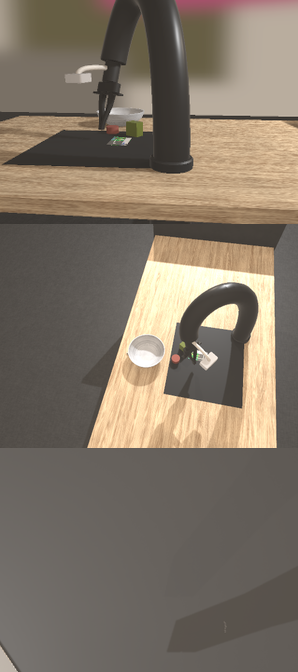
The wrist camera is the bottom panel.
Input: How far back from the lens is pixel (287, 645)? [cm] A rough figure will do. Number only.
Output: 17
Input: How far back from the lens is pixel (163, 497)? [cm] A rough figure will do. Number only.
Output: 16
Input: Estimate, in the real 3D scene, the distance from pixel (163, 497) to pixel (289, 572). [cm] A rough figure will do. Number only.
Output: 6
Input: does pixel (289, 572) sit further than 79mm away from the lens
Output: Yes
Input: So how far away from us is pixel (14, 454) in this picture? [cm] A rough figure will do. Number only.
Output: 16
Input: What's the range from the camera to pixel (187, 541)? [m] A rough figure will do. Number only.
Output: 0.16
